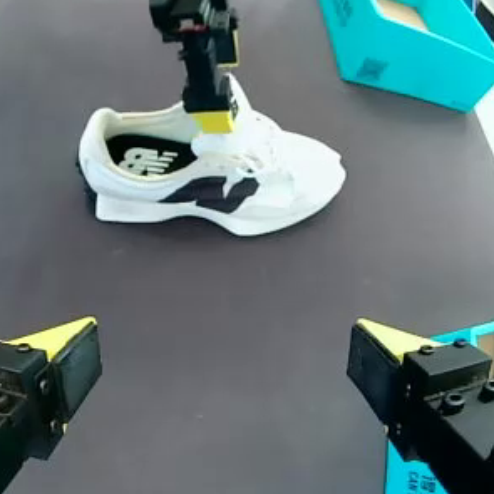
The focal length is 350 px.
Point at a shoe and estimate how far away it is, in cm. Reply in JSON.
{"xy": [260, 178], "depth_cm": 34.7}
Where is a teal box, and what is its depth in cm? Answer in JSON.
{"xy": [446, 62], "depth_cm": 46.7}
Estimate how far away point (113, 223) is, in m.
0.373
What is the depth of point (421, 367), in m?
0.065
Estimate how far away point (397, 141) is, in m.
0.498
